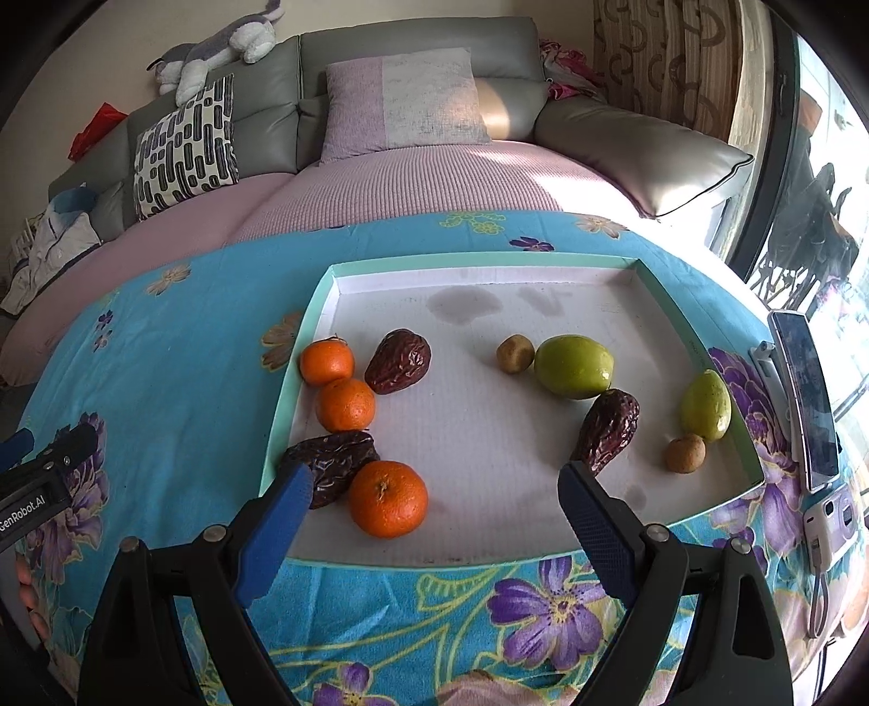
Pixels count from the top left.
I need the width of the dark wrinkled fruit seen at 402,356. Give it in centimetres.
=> Roughly 3.2 centimetres.
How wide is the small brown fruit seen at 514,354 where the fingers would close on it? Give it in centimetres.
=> 2.7 centimetres, roughly.
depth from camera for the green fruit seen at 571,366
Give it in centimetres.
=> I'd estimate 18.3 centimetres.
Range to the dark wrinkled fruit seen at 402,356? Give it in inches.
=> Around 7.8 inches.
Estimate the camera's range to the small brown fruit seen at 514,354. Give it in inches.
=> It's roughly 8.1 inches from the lens.
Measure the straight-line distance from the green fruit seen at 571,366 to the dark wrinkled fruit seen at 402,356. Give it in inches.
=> Straight line: 3.9 inches.
